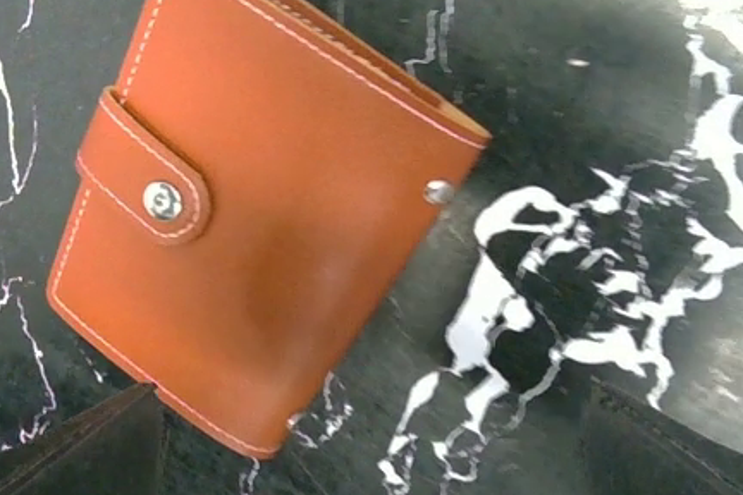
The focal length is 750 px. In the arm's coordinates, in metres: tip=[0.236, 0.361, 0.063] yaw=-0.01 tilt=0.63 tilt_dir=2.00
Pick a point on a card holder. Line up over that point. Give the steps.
Card holder: pixel (274, 160)
Going straight down, the gripper lands at: (422, 328)
Offset right in the picture ~ -0.030 m
Offset up in the picture ~ 0.044 m
Picture right, in the arm's axes = (cos(yaw), sin(yaw)) = (cos(-0.01), sin(-0.01)) = (1.000, -0.010)
Picture up, in the arm's axes = (-sin(yaw), cos(yaw)) = (0.010, 1.000)
Move = offset right * picture right + offset up * picture up = -0.030 * (1.000, -0.010) + 0.044 * (0.010, 1.000) = (-0.030, 0.044) m
New position = tip + move = (0.236, 0.361) + (-0.030, 0.044) = (0.206, 0.405) m
Distance to move = sqrt((-0.030)**2 + 0.044**2) = 0.053 m
Lined up before moving (within 0.02 m)? 0.053 >= 0.02, so no
